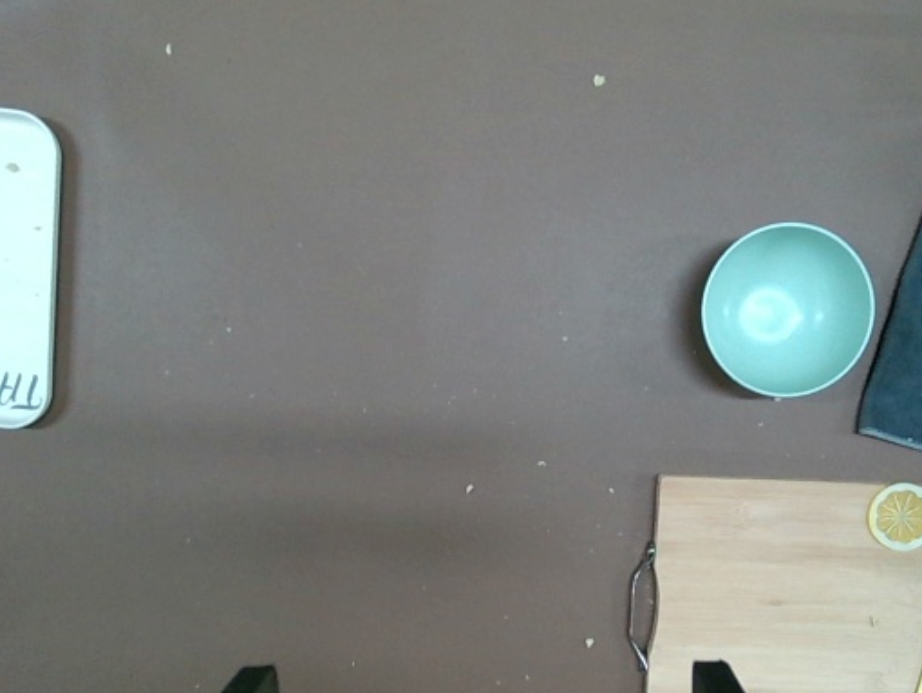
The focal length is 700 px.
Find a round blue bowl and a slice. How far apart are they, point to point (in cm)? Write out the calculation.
Round blue bowl: pixel (789, 297), depth ≈ 57.5 cm
Slice: pixel (901, 514), depth ≈ 59.0 cm
Offset in the image plane ≈ 20.7 cm
Depth offset = 59.0 − 57.5 = 1.5 cm
Distance = √(offset in the image plane² + depth offset²) = √(20.7² + 1.5²) = 20.8 cm
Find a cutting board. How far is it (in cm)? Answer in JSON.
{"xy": [776, 583], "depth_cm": 59.9}
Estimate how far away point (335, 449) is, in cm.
60.6
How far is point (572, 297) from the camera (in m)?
0.591
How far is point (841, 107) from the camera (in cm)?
57.5
